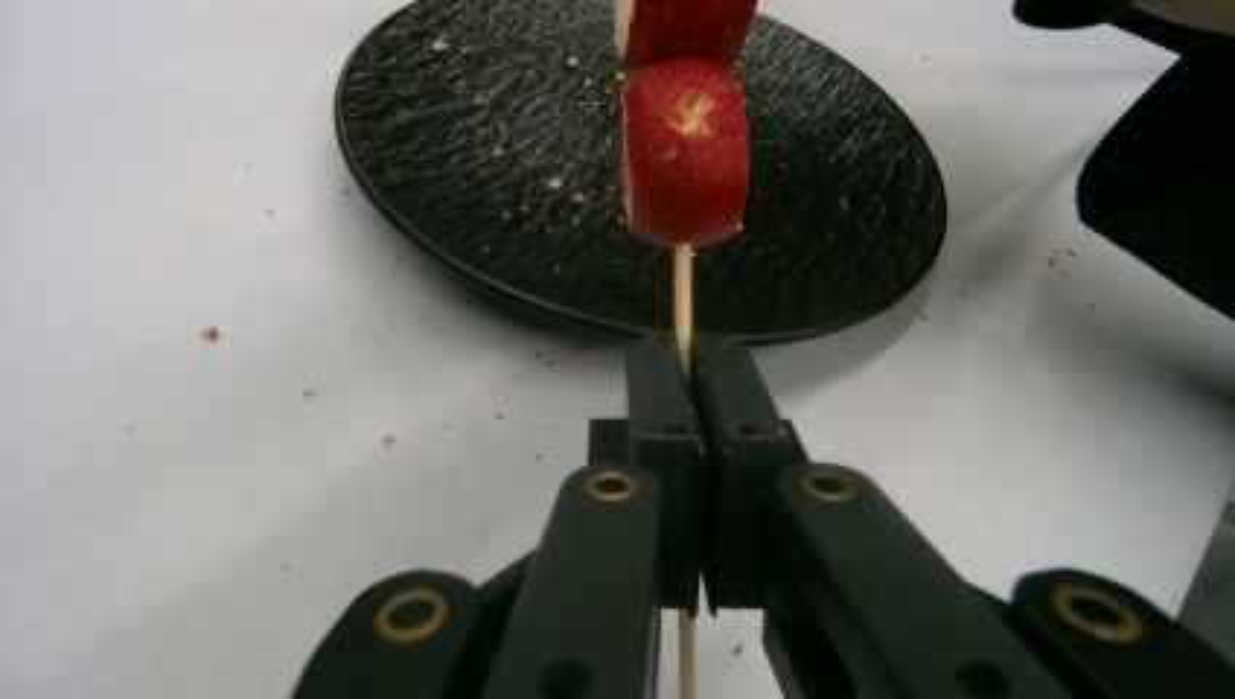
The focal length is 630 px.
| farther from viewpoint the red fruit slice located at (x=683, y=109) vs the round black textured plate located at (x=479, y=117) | round black textured plate |
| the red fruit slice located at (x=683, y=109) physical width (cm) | 1.8 |
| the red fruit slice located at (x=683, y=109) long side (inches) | 1.0 |
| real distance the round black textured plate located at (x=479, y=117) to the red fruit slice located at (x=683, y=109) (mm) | 147 |
